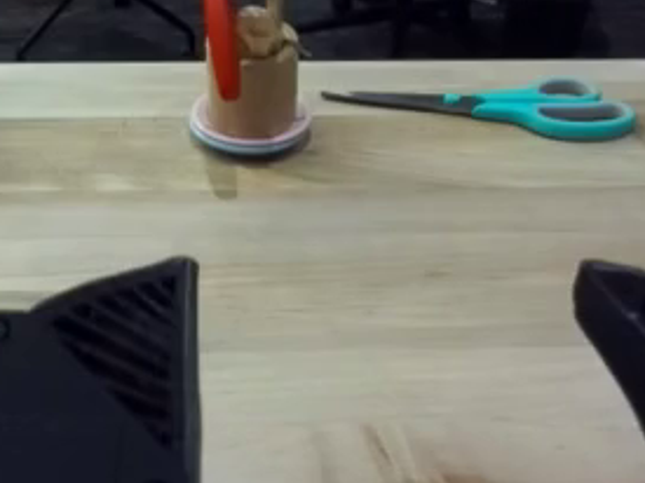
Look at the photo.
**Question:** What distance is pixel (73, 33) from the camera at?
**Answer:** About 272.6 centimeters from the camera.

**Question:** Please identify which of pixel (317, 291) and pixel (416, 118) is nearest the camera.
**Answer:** Pixel (317, 291) is closer.

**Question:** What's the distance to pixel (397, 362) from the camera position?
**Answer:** I'd estimate 41.8 centimeters.

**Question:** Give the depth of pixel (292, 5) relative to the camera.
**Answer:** Close to 303.8 centimeters.

